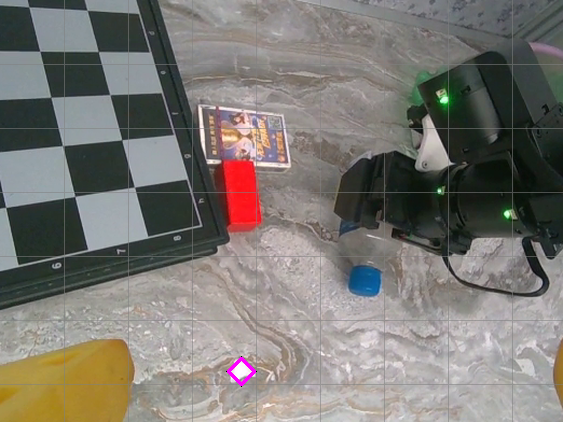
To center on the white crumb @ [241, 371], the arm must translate left.
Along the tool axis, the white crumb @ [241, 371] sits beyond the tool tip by 0.187 m.
